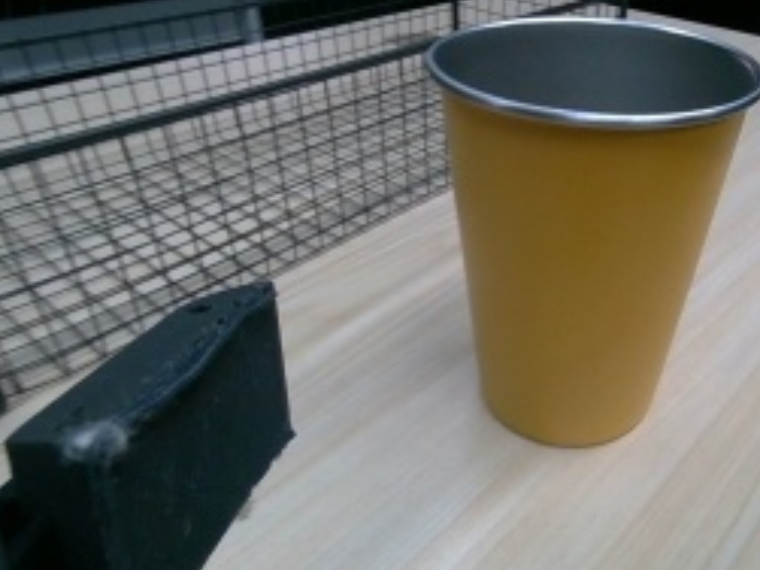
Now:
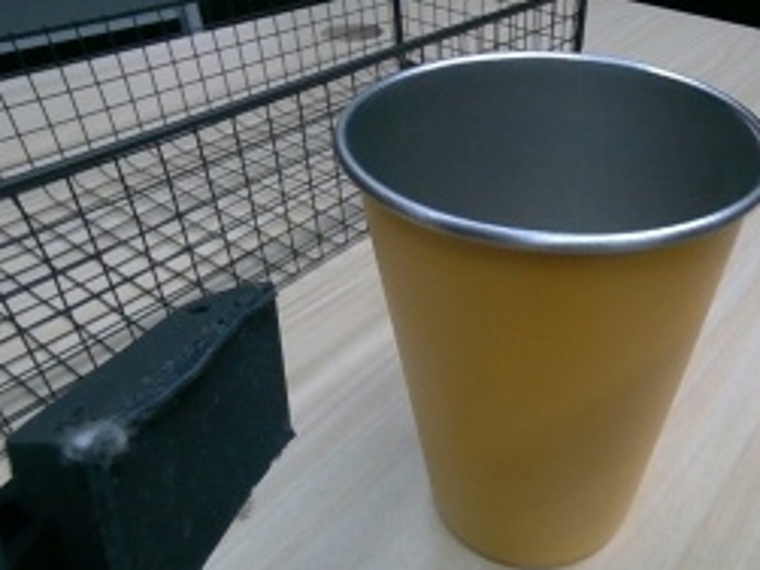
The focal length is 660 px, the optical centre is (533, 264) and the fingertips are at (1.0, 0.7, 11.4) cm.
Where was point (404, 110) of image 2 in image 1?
[471, 54]
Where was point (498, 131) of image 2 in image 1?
[546, 81]
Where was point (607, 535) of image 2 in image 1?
[628, 424]
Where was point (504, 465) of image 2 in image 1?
[541, 335]
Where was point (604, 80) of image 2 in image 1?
[632, 39]
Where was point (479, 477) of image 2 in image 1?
[520, 350]
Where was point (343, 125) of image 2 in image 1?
[424, 50]
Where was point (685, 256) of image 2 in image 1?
[693, 141]
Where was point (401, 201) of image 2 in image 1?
[473, 93]
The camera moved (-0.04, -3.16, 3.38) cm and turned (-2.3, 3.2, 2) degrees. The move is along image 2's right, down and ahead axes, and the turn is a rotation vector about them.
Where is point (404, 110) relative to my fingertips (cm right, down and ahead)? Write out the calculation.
In image 1: (471, 54)
Lens distortion: small
Without the rotation = (471, 54) rotated by (2.3, -3.2, -2) degrees = (425, 26)
Parallax in y = 26 - 110 = -84 px
Pixels from centre = 26 - 264 = -238 px
Depth = (focal length * move down - pixels from centre * move ahead) / parallax = (660 * (-3.16) - (-238) * 3.38) / (-84) = (-2085.6 - (-804.44)) / (-84) = -1281.16 / (-84) = 15.3 cm
Right of the camera = (x - centre x) * depth / focal length = (404 - 533) * 15.3 / 660 = -3.0 cm
Down from the camera = (y - centre y) * depth / focal length = (110 - 264) * 15.3 / 660 = -3.6 cm
From the fingertips = (right, down, depth) - fingertips = (-3.0, -3.6, 15.3) - (1.0, 0.7, 11.4) = (-4.0, -4.3, 3.9) cm
Is that point where the fingertips would close? no
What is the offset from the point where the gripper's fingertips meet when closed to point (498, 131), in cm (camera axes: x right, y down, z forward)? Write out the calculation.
In image 1: (546, 81)
Lens distortion: small
Without the rotation = (546, 81) rotated by (2.3, -3.2, -2) degrees = (502, 52)
Parallax in y = 52 - 131 = -79 px
Pixels from centre = 52 - 264 = -212 px
Depth = (focal length * move down - pixels from centre * move ahead) / parallax = (660 * (-3.16) - (-212) * 3.38) / (-79) = (-2085.6 - (-716.56)) / (-79) = -1369.04 / (-79) = 17.3 cm
Right of the camera = (x - centre x) * depth / focal length = (498 - 533) * 17.3 / 660 = -0.9 cm
Down from the camera = (y - centre y) * depth / focal length = (131 - 264) * 17.3 / 660 = -3.5 cm
From the fingertips = (right, down, depth) - fingertips = (-0.9, -3.5, 17.3) - (1.0, 0.7, 11.4) = (-1.9, -4.2, 5.9) cm
Is that point where the fingertips would close? no
